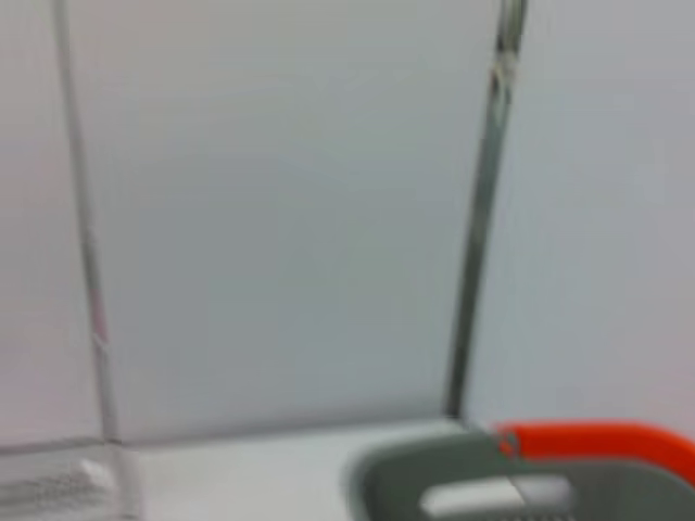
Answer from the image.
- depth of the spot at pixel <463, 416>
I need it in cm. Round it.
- 82 cm.
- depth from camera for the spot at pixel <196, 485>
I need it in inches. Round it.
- 25 in.
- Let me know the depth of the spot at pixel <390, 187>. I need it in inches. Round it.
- 26 in.
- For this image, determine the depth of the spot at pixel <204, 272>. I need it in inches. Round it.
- 26 in.
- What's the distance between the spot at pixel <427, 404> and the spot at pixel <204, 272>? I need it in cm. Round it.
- 32 cm.
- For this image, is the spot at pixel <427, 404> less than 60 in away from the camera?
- Yes.
